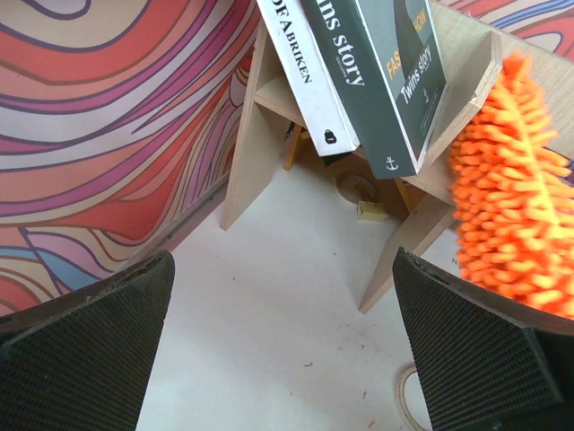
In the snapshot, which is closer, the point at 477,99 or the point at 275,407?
the point at 477,99

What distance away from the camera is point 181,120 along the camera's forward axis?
480mm

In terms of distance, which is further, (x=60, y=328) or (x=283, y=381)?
(x=283, y=381)

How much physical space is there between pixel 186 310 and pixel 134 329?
14.66 inches

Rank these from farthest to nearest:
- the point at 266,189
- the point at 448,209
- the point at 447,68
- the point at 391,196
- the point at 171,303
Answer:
the point at 391,196
the point at 266,189
the point at 171,303
the point at 447,68
the point at 448,209

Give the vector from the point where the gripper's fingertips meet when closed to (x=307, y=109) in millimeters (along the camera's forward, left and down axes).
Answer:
(153, -19, -108)

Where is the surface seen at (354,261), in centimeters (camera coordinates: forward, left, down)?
(58.5, -11.2, 7.8)

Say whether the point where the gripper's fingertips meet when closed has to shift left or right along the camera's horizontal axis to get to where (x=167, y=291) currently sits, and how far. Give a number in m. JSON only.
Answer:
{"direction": "left", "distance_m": 0.046}

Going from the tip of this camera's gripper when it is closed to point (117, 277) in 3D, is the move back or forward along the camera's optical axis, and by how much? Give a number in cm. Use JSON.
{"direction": "back", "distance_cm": 4.1}

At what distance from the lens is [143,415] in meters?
0.375

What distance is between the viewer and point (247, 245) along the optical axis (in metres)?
0.554

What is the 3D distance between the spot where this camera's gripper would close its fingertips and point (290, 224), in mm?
454

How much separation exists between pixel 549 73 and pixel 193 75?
403mm

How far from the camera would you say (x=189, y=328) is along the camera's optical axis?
448 millimetres

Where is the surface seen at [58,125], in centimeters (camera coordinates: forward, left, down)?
(31.1, 20.4, -8.0)

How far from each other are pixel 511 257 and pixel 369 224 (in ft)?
1.320

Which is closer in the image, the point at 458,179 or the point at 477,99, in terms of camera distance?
the point at 477,99

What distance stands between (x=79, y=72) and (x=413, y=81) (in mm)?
295

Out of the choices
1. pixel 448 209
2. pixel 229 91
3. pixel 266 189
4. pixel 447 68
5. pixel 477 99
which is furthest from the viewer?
pixel 266 189

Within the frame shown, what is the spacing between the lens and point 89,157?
36.5 centimetres

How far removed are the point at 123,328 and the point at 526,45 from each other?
0.440 m

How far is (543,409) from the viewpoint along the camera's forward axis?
0.217 feet

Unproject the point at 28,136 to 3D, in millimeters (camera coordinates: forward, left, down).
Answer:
(291, 216, -65)

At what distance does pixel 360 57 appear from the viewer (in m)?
0.256

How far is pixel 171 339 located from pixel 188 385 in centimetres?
5.9

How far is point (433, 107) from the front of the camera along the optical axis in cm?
35.8

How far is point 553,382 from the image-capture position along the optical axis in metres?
0.061
